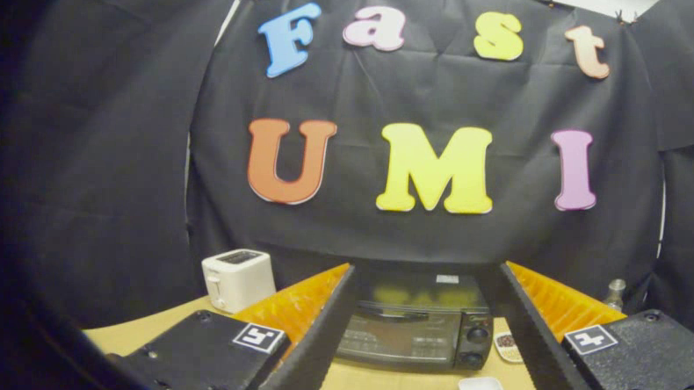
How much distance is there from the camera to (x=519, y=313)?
0.312 feet

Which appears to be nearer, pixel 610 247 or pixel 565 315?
pixel 565 315

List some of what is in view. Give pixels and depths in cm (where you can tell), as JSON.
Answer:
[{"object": "white pop-up toaster", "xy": [239, 278], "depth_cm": 67.3}, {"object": "black toaster oven", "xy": [415, 325]}, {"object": "small metal-topped jar", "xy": [615, 292]}]

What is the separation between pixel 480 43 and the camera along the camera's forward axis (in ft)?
2.647

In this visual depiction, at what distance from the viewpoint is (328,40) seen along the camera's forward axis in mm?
940

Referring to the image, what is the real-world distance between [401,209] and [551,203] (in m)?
0.467

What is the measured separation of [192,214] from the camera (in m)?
1.012

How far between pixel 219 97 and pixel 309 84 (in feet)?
1.272

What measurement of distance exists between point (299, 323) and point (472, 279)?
558 mm

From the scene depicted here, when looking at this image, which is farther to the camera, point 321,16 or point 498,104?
point 321,16

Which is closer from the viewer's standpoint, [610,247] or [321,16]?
[610,247]

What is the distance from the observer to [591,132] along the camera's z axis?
67.2 cm

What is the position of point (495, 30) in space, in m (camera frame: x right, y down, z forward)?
(0.508, -0.707, 0.795)

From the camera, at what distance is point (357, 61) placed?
903 millimetres

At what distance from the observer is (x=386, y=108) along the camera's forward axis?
2.849 ft

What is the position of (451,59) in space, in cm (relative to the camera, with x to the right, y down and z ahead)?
(32.9, -53.0, 82.7)

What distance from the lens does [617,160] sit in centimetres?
65.2

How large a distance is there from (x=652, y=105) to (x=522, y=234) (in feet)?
2.784
